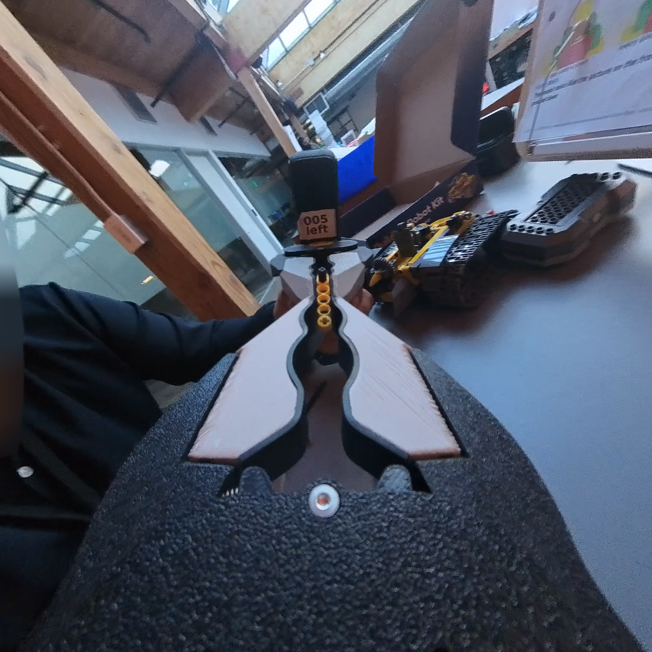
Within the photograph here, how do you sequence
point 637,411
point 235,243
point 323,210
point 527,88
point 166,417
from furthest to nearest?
1. point 235,243
2. point 527,88
3. point 323,210
4. point 637,411
5. point 166,417

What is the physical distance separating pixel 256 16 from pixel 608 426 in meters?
6.200

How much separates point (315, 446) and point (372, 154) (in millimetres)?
790

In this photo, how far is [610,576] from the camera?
10.8cm

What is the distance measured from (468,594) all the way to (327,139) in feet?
16.014

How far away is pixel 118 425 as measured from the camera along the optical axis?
1.147 ft

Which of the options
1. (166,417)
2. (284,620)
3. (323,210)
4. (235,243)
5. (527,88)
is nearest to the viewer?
(284,620)

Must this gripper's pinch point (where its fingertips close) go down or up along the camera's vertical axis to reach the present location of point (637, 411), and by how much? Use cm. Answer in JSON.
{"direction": "down", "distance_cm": 5.8}

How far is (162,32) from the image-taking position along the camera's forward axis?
3.574 m

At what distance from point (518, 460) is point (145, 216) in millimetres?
1163

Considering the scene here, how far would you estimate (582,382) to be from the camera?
0.165 m

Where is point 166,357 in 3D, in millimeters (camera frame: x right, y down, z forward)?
(-241, 47, 414)

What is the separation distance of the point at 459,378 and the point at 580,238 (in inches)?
6.20

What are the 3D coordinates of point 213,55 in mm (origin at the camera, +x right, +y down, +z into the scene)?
(-1748, -4181, 4234)

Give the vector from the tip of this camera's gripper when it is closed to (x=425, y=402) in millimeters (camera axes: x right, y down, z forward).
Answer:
(29, 36, -75)

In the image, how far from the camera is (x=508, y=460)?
6.3cm

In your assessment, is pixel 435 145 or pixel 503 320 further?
pixel 435 145

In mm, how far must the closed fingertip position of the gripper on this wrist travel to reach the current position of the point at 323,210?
158

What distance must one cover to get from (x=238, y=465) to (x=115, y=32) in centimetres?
522.8

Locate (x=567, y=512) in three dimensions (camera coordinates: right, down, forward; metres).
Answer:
(0.113, 0.087, 0.128)

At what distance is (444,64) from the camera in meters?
0.493

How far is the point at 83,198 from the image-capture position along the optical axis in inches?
35.39

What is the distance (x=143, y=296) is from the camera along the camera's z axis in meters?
2.689

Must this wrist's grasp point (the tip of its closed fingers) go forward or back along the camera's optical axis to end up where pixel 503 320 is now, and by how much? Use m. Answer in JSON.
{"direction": "forward", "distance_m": 0.084}

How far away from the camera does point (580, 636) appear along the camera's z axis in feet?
0.123

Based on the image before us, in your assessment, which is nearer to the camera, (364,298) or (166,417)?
(166,417)
